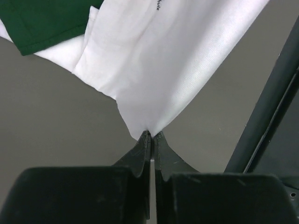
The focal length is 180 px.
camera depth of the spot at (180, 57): 14 cm.
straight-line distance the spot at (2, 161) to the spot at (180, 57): 36 cm.
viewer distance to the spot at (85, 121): 28 cm.
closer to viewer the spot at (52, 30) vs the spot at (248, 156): The spot at (52, 30).
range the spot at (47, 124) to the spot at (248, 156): 32 cm.
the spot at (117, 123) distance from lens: 28 cm.
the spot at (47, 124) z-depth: 29 cm.
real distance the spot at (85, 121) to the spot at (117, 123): 5 cm.
